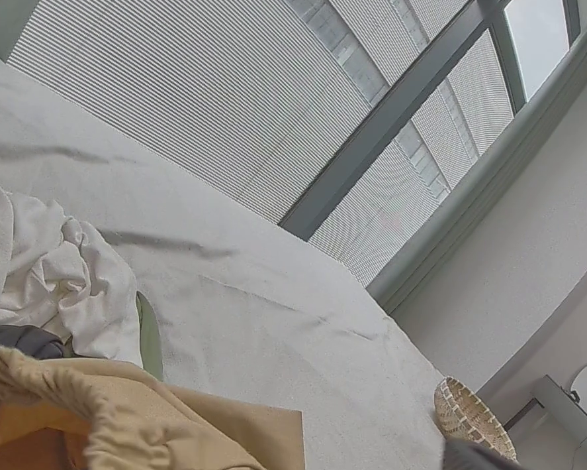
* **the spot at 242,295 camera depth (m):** 0.60
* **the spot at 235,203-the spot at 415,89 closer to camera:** spot at 235,203
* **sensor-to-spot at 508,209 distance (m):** 2.12
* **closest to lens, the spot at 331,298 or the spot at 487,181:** spot at 331,298
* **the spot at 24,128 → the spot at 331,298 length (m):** 0.88
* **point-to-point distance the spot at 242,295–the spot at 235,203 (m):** 0.69
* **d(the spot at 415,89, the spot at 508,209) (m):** 1.18
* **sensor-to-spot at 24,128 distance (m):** 0.50
